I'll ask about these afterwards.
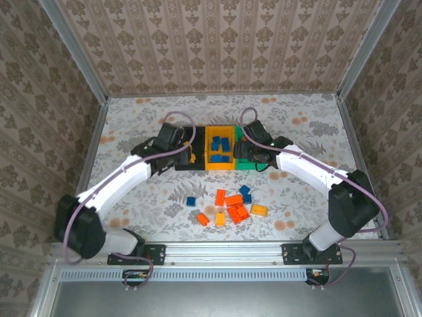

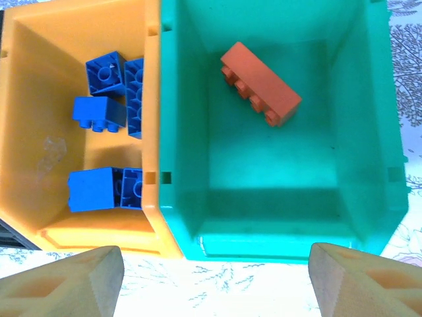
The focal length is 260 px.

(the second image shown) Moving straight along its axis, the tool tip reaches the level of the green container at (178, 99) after 0.078 metres.
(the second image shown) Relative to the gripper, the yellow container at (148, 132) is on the left.
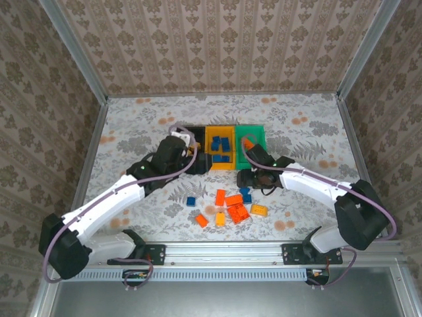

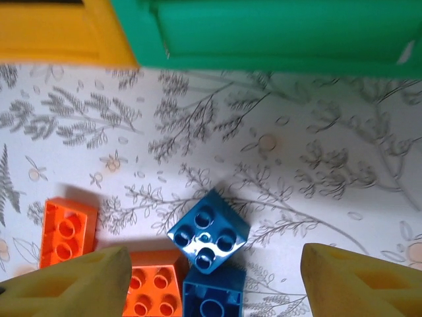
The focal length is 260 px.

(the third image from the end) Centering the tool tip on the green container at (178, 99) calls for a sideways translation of 0.020 metres left.
